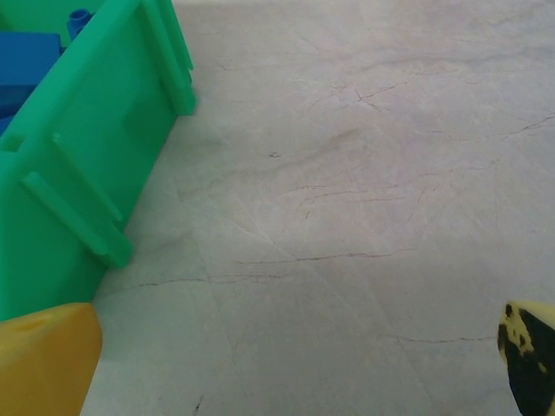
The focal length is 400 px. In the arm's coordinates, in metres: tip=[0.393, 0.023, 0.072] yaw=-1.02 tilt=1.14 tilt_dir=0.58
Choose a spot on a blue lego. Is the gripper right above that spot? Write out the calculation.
Blue lego: at (8, 62)
Where the gripper would land: (309, 380)
Gap right in the image ≈ -0.128 m
Gap up in the image ≈ 0.117 m
Image right, in the arm's axes = (cos(yaw), sin(yaw)) = (cos(-1.02), sin(-1.02)) = (0.523, -0.852)
Image up, in the arm's axes = (-sin(yaw), cos(yaw)) = (0.852, 0.523)
Move = gap right × image right + gap up × image up = -0.128 × (0.523, -0.852) + 0.117 × (0.852, 0.523) = (0.033, 0.170) m
Target = tip + move = (0.393, 0.023) + (0.033, 0.170) = (0.426, 0.193) m
Distance to move = √(0.033² + 0.170²) = 0.173 m
Lined up (within 0.02 m)? 0.173 ≥ 0.02, so no
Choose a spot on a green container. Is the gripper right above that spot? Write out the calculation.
Green container: at (56, 186)
Where the gripper would land: (309, 380)
Gap right in the image ≈ -0.071 m
Gap up in the image ≈ 0.040 m
Image right, in the arm's axes = (cos(yaw), sin(yaw)) = (cos(-1.02), sin(-1.02)) = (0.523, -0.852)
Image up, in the arm's axes = (-sin(yaw), cos(yaw)) = (0.852, 0.523)
Move = gap right × image right + gap up × image up = -0.071 × (0.523, -0.852) + 0.040 × (0.852, 0.523) = (-0.003, 0.081) m
Target = tip + move = (0.393, 0.023) + (-0.003, 0.081) = (0.390, 0.104) m
Distance to move = √((-0.003)² + 0.081²) = 0.081 m
Lined up (within 0.02 m)? 0.081 ≥ 0.02, so no
